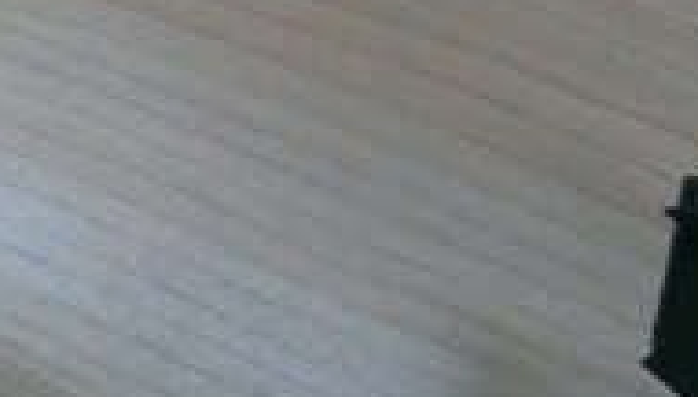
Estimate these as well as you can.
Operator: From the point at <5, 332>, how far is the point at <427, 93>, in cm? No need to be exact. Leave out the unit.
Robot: 8
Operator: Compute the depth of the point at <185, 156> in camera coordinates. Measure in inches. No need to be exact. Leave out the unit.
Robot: 5
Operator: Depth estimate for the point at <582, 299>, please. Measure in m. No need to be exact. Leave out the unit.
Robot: 0.13
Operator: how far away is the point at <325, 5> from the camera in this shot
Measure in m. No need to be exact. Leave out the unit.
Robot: 0.15
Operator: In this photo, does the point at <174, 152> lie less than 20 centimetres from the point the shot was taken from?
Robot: yep
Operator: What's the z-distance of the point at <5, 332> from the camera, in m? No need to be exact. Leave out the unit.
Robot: 0.12
